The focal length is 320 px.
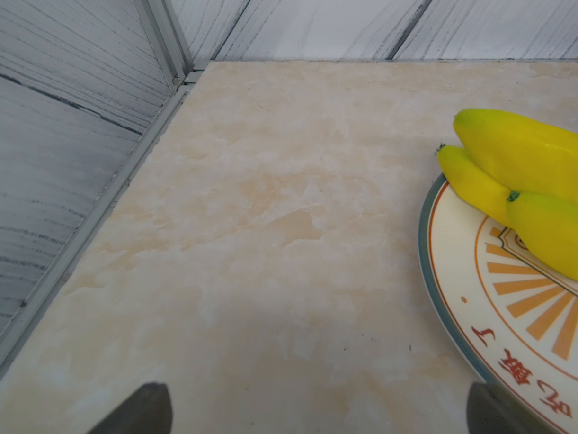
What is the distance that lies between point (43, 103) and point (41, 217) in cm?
9.2

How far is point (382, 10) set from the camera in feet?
1.082

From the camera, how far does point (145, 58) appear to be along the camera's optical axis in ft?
1.248

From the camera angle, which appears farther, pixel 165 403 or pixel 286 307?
pixel 286 307

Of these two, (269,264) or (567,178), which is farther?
(269,264)

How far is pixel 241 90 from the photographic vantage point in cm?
34.9

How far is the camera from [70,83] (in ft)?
1.014

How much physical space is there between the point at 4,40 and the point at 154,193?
0.157 metres

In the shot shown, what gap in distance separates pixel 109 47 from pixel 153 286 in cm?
26.6

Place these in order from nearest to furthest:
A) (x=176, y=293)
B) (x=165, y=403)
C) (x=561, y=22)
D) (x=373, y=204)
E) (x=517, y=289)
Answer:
1. (x=165, y=403)
2. (x=517, y=289)
3. (x=176, y=293)
4. (x=373, y=204)
5. (x=561, y=22)

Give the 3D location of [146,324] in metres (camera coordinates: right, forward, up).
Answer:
(-0.085, 0.197, -0.060)

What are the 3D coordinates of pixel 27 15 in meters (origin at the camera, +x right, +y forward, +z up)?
(-0.214, 0.271, 0.156)

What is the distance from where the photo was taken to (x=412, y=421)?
0.148 meters

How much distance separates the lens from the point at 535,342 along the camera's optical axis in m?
0.154

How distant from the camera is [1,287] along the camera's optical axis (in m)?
0.262

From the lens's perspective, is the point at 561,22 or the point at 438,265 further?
the point at 561,22

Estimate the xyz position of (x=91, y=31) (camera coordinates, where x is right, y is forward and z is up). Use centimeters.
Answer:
(-19.5, 32.3, 17.3)

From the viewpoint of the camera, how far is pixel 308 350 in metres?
0.174

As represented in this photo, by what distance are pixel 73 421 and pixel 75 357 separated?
0.033 metres

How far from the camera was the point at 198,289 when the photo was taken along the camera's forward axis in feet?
0.676

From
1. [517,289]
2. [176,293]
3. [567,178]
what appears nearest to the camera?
[567,178]

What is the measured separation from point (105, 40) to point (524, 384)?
1.416 feet

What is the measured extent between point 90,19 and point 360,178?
0.999 feet
